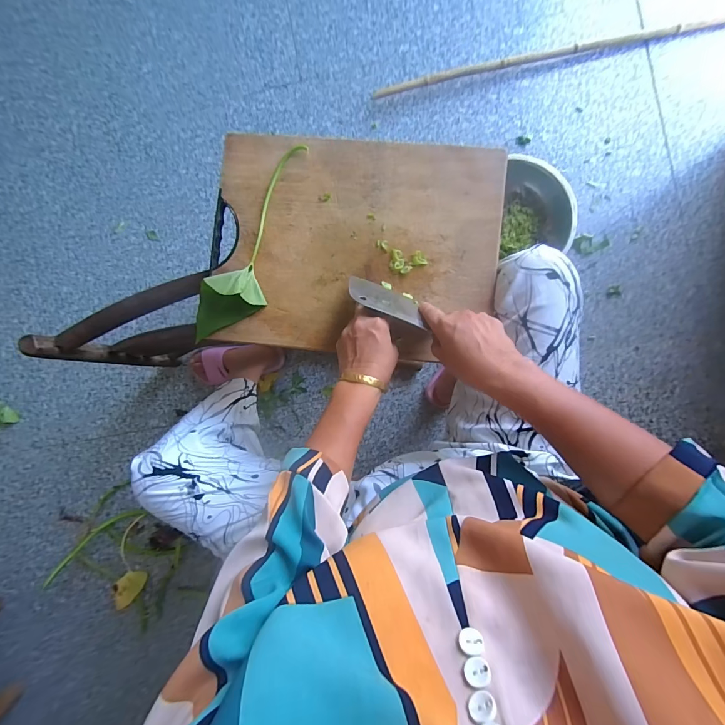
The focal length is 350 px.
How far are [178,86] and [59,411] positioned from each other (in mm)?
926

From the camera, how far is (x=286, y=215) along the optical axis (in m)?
0.50

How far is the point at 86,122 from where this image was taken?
98.1 centimetres

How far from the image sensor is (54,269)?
3.159ft

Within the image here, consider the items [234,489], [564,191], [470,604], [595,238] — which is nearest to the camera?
[470,604]

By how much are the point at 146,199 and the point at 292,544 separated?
3.356 ft

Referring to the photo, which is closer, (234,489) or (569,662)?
(569,662)

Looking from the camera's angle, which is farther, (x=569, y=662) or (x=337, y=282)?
(x=337, y=282)

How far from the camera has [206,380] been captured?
0.88 m

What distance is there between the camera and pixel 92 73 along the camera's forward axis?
97.9cm

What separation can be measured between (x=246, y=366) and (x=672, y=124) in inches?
44.30

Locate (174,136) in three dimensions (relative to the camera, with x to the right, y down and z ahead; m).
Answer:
(-0.502, -0.602, 0.941)

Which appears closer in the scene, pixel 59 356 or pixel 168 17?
pixel 59 356

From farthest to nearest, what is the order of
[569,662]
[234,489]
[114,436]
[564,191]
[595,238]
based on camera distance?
1. [114,436]
2. [595,238]
3. [564,191]
4. [234,489]
5. [569,662]

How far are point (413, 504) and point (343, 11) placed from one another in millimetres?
1174

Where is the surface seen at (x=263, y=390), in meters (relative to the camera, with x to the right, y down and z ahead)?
(-0.247, 0.069, 0.877)

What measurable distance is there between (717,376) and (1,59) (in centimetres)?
206.6

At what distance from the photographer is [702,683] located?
0.14m

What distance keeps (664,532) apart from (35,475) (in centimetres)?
132.9

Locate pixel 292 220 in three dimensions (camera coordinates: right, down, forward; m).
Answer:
(-0.098, -0.200, 0.496)

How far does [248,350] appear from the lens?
815mm

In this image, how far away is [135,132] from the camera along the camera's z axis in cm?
95.3

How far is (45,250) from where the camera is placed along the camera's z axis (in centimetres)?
96.8
